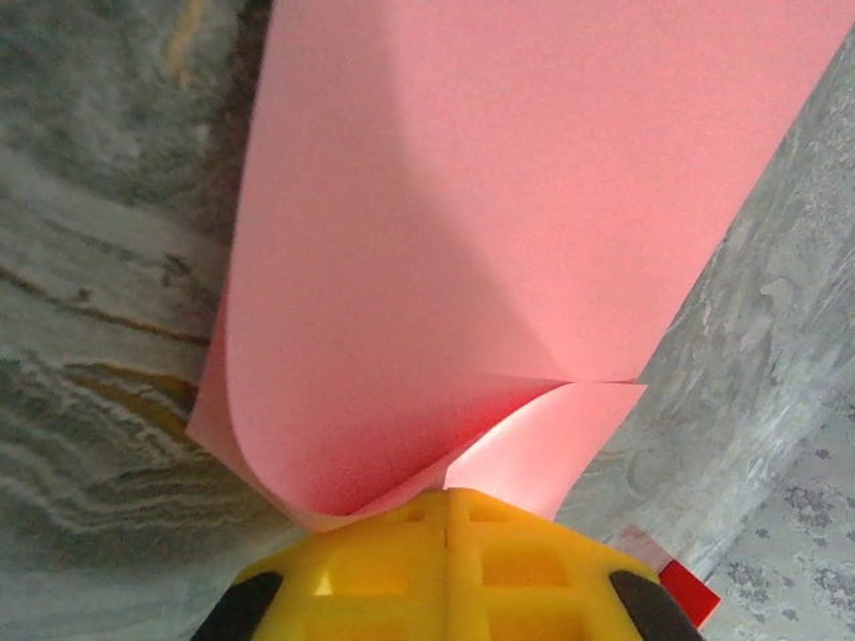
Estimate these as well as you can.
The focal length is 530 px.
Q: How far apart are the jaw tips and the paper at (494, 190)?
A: approx. 59 millimeters
